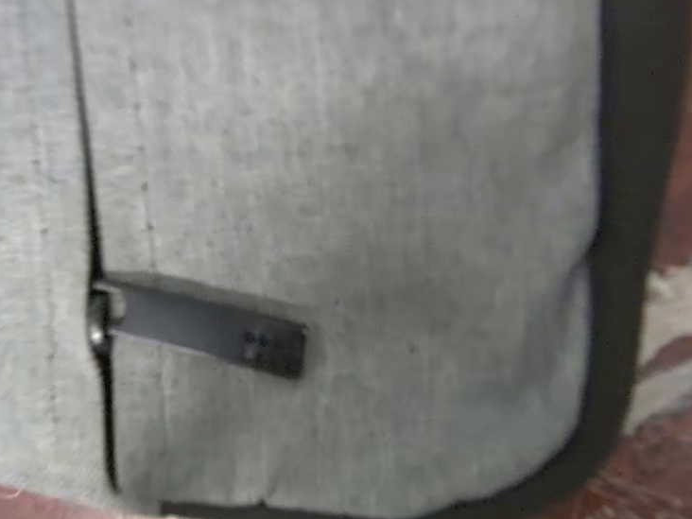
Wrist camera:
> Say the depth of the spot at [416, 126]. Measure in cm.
9.6 cm
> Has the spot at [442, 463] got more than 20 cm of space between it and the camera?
no
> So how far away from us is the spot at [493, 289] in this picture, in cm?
10.3 cm
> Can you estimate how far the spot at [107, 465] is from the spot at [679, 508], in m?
0.097 m
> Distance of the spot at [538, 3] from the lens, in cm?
9.2 cm
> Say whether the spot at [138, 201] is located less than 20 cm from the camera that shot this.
yes
